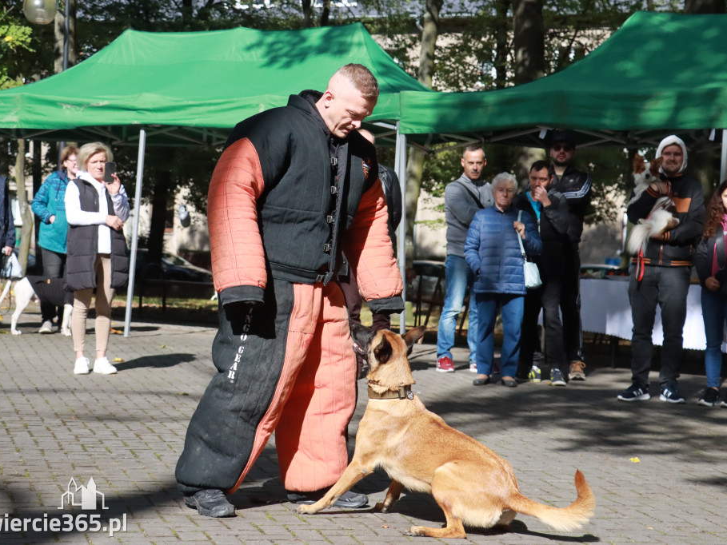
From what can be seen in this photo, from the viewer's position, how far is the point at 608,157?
80.0 ft

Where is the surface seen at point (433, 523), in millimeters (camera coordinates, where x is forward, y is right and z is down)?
(4454, 342, 1217)

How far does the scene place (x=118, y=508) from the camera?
4.34 m

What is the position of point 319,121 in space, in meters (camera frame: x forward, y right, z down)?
(4.31, -0.21, -0.71)

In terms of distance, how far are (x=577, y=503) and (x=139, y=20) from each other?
2408cm

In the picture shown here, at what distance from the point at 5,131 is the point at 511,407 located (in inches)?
392

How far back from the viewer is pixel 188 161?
25130mm

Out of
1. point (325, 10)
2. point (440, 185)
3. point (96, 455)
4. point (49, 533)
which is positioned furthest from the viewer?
point (440, 185)

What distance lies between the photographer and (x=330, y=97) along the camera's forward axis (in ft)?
14.1

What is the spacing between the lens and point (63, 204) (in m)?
10.8

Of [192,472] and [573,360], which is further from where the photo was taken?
[573,360]

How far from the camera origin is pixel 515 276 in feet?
28.4

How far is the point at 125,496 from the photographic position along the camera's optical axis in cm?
455

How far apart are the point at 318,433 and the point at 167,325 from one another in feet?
32.3

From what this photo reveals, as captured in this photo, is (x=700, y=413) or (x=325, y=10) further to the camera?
(x=325, y=10)

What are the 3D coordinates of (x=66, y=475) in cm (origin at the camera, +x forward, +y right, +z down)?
(488, -158, 108)

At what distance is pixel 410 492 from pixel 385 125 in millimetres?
6828

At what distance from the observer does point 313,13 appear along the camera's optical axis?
94.3 feet

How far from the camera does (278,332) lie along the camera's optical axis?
166 inches

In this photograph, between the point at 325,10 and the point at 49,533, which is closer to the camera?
the point at 49,533

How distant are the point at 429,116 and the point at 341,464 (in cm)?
649

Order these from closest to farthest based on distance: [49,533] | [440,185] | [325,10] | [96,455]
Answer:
[49,533] → [96,455] → [325,10] → [440,185]

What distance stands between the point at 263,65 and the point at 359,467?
9.57 m
